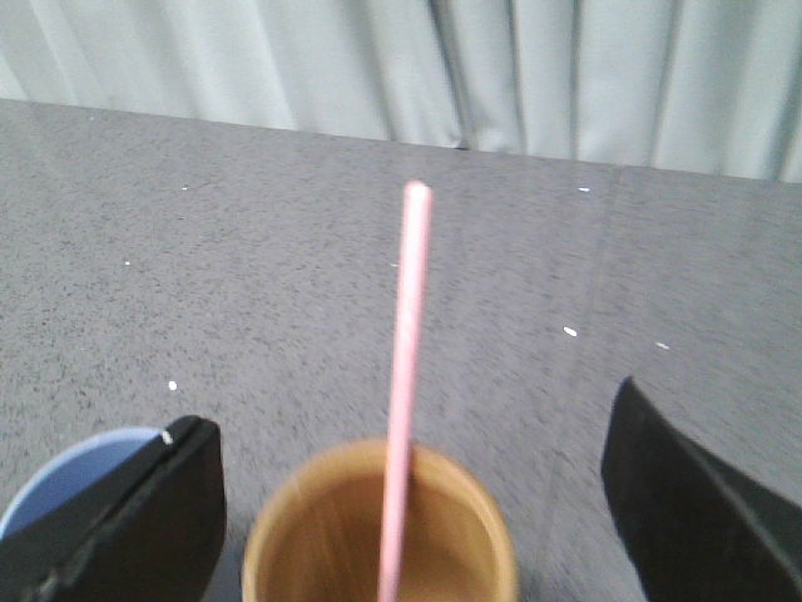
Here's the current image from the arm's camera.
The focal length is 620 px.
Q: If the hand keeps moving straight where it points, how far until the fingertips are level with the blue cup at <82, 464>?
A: 12.0 centimeters.
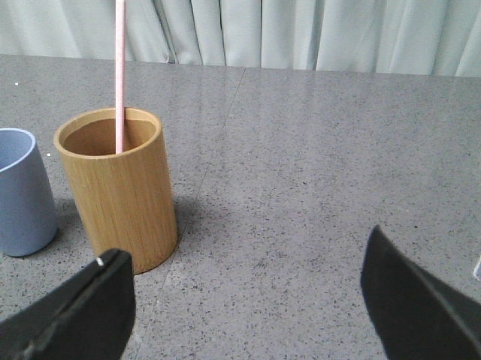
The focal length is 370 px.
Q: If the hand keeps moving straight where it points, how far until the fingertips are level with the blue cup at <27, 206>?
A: 19.8 centimeters.
